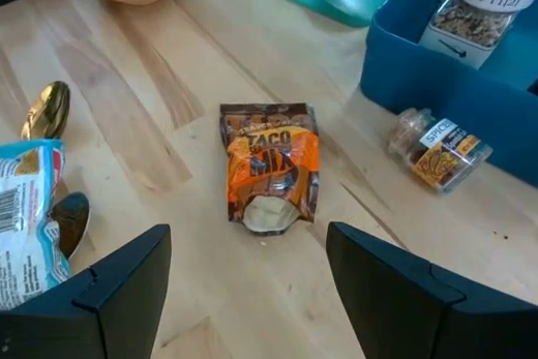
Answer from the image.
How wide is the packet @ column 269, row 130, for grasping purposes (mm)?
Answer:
63
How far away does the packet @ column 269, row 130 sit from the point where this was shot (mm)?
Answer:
272
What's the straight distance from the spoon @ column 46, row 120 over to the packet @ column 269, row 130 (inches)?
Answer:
7.1
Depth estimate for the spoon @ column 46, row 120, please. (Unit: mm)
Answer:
269
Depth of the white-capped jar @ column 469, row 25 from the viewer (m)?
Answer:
0.205
